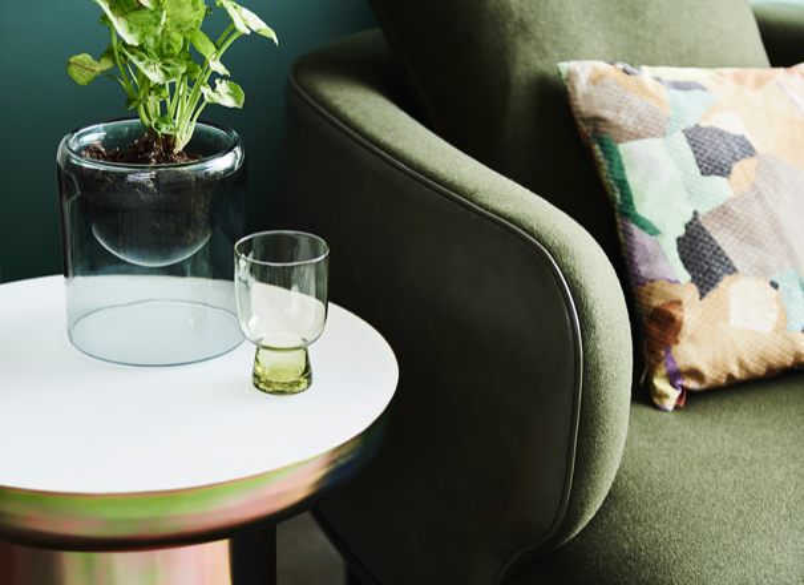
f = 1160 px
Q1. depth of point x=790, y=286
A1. 1145 mm

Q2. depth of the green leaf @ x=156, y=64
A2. 879 mm

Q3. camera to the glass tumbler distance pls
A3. 907 mm

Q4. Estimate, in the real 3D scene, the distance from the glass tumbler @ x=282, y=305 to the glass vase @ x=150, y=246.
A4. 119 mm

